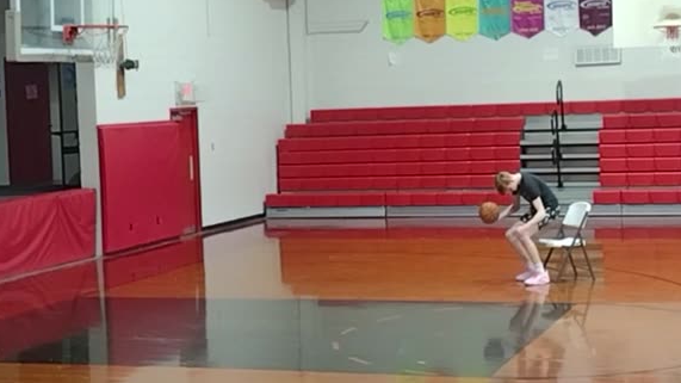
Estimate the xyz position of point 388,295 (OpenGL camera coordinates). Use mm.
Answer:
(463, -1003, -11986)

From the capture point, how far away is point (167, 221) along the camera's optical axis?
57.7 ft

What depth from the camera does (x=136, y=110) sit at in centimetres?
1682

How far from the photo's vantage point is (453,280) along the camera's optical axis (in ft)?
41.8

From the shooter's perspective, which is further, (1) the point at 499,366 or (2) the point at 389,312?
(2) the point at 389,312

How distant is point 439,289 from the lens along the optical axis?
12224mm

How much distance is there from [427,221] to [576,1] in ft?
15.7

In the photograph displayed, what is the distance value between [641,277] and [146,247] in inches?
286

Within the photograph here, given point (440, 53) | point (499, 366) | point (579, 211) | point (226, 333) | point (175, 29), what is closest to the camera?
point (499, 366)

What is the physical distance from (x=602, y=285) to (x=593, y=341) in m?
2.79

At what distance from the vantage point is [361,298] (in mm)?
11804

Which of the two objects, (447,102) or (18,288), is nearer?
(18,288)

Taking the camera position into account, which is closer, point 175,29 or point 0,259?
point 0,259

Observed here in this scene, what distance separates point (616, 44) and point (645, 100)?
2654 millimetres

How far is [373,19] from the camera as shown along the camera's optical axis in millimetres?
21963

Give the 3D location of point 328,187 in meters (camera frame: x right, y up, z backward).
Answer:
(-0.20, 0.06, -20.84)

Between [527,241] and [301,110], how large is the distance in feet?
35.5

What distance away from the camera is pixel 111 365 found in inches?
363

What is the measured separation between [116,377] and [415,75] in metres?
13.8

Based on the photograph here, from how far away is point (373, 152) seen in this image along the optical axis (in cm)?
2073

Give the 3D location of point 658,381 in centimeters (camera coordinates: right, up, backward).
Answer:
(204, -121, -790)

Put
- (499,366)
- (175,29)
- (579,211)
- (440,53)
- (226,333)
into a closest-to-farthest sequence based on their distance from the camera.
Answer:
(499,366), (226,333), (579,211), (175,29), (440,53)

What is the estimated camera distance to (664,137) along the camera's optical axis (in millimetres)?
19237
